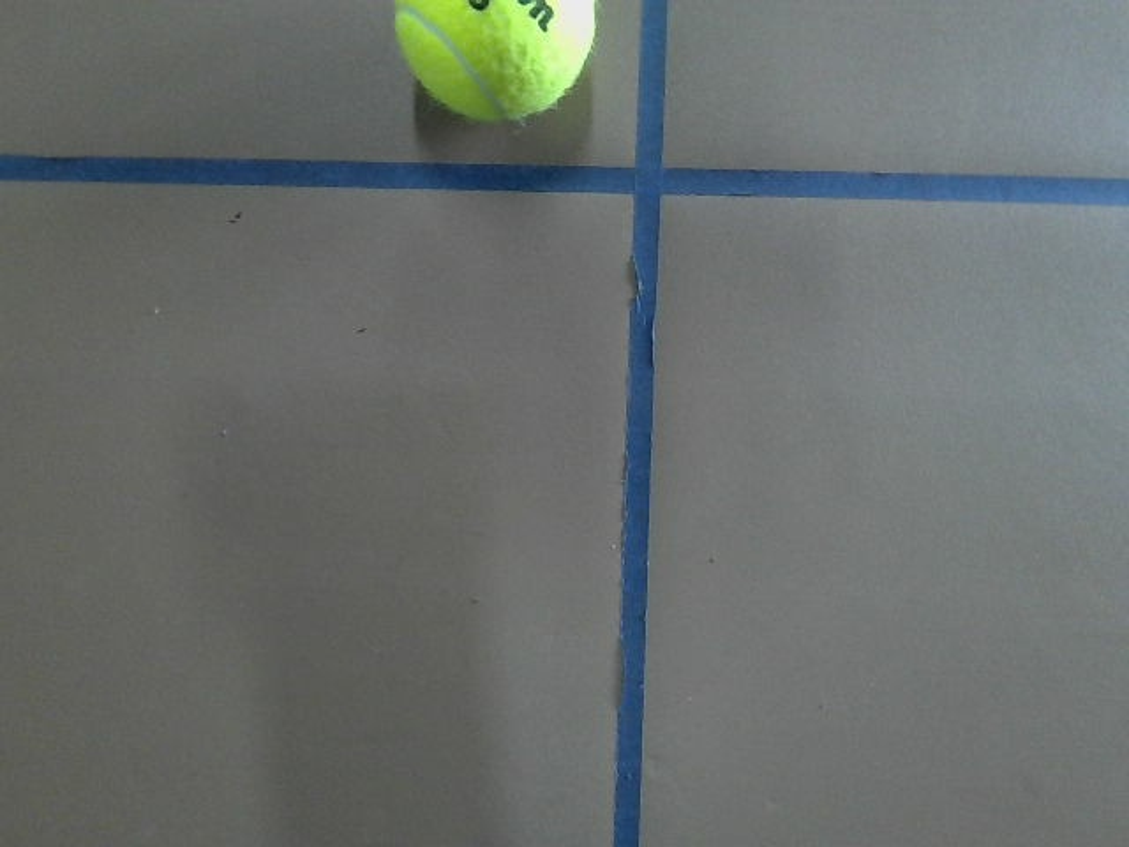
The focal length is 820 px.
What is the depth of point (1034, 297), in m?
0.315
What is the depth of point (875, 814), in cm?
32.6
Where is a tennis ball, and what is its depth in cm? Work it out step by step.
Location: (496, 60)
Opposite edges: (408, 60), (584, 60)
Apparent span = 584 - 408 = 176 px
True span ≈ 5.9 cm
Distance = focal length × true span / apparent span = 820 × 5.9 / 176 = 27.5 cm
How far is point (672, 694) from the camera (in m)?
0.325
